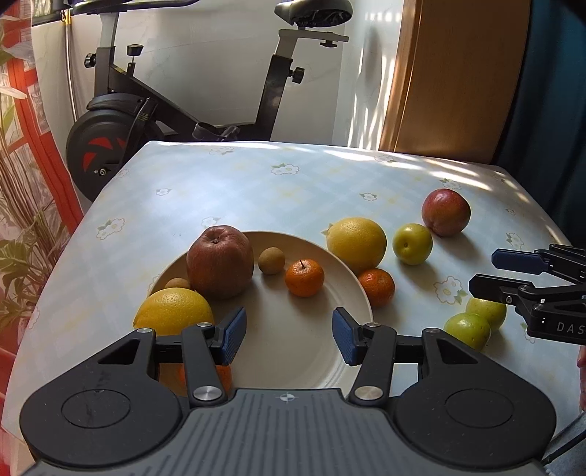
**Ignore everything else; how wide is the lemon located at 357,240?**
2.3 in

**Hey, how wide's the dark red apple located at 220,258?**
2.4 in

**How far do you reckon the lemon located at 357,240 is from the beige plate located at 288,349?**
4.7 in

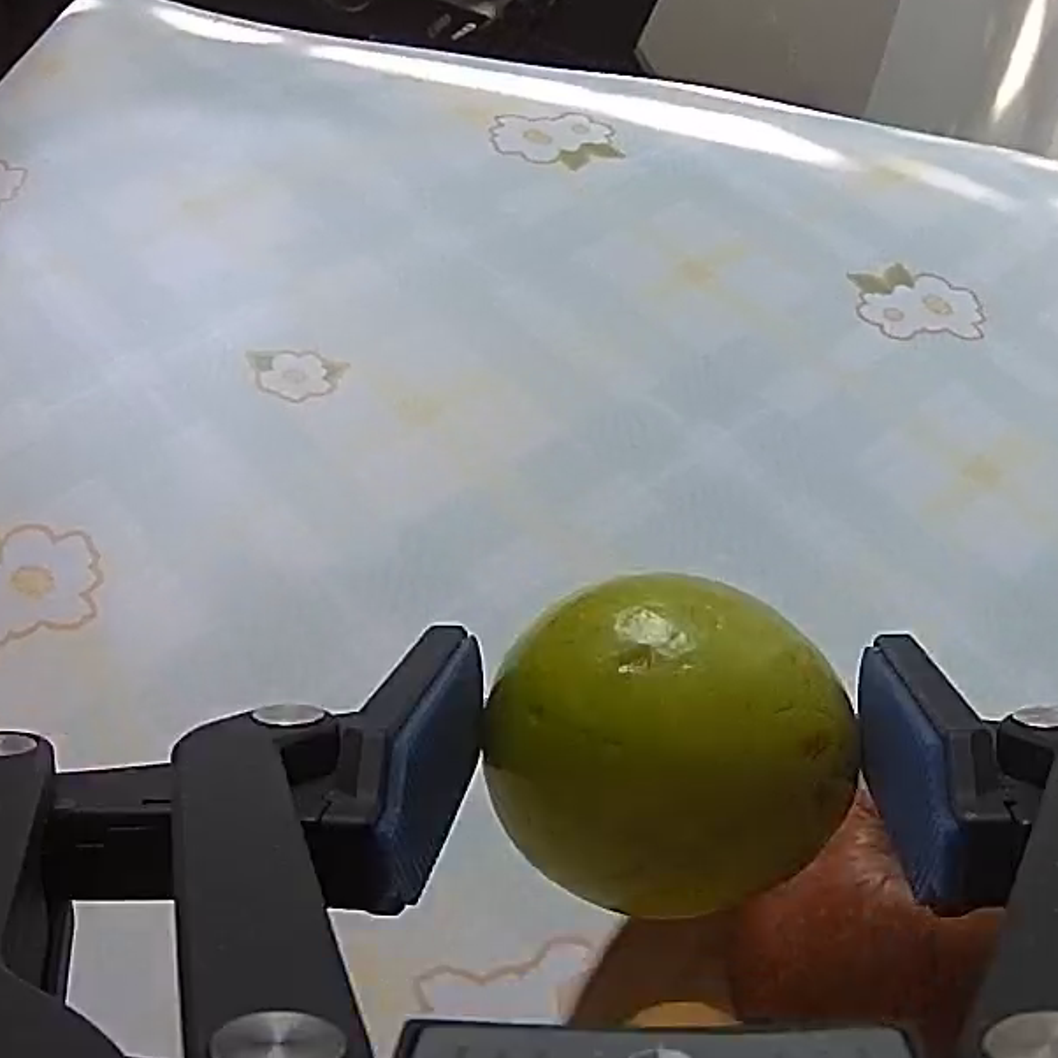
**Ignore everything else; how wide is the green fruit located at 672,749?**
1.6 in

